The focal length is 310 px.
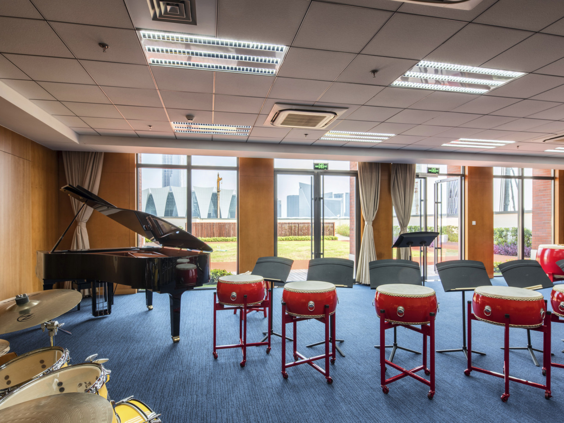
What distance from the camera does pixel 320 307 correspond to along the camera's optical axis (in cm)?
263

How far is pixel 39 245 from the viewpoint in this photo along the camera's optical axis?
197 inches

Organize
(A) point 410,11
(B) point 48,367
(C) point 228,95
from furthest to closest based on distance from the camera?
(C) point 228,95, (A) point 410,11, (B) point 48,367

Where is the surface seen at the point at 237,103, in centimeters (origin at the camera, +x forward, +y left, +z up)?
(360, 52, 127)

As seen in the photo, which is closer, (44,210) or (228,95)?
(228,95)

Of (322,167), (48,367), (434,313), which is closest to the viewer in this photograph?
(48,367)

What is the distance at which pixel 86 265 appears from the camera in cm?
374

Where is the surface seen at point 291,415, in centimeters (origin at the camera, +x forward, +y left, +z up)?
(217, -7, -144)

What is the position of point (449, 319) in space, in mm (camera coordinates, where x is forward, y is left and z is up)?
(4250, -2324, -1496)

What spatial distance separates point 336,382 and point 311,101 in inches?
114

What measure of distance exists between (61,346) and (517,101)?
595 cm

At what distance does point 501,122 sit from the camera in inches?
169

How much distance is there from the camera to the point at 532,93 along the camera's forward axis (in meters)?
3.31

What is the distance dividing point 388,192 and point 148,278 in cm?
552

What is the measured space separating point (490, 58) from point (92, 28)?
3.16m

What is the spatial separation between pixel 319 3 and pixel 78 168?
17.8 feet

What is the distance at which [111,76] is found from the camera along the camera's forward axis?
2.89 meters

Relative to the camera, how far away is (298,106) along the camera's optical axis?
371 cm

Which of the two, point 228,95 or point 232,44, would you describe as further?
point 228,95

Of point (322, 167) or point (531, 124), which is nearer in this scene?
point (531, 124)

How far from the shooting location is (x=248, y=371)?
2.81 meters

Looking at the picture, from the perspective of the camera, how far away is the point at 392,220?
7.02 m

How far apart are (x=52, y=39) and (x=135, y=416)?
2.61m
